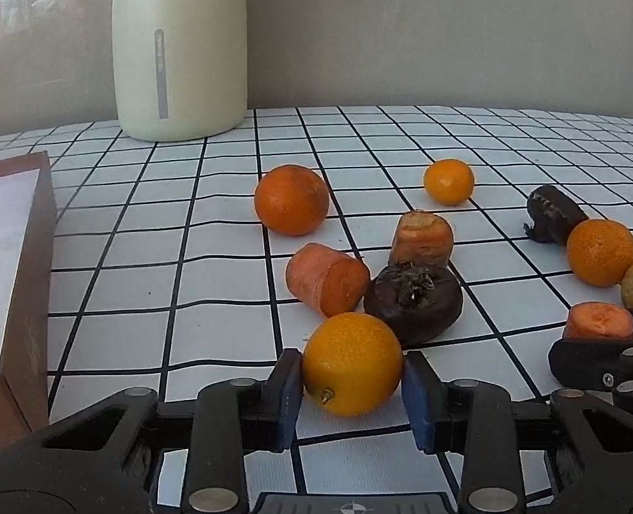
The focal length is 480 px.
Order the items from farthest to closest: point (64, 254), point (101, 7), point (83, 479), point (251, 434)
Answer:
point (101, 7) > point (64, 254) > point (251, 434) > point (83, 479)

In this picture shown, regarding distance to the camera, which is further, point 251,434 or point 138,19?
point 138,19

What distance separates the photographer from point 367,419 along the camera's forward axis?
15.8 cm

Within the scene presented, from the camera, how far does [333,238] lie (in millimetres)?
265

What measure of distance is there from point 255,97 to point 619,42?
1.706ft

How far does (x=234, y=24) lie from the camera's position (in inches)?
15.40

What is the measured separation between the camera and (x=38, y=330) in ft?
0.554

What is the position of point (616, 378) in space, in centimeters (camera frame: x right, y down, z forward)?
(9.3, 3.9, 12.4)

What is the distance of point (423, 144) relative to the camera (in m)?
0.413

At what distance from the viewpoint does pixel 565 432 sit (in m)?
0.077

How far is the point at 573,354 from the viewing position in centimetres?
15.3

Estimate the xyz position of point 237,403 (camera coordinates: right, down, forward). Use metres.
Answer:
(-0.017, 0.030, 0.095)

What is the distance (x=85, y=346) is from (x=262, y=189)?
125mm

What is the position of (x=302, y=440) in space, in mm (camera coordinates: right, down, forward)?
(-5, 61, 149)

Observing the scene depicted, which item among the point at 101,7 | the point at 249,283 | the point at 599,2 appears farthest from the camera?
the point at 599,2

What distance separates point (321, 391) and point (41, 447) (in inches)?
3.35

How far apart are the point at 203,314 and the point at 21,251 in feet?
0.277

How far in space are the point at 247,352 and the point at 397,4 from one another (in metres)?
0.466

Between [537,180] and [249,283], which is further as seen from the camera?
[537,180]

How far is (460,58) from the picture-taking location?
0.533 meters

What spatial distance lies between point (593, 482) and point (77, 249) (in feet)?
0.883

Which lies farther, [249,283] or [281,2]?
[281,2]

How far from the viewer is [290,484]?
0.441 feet
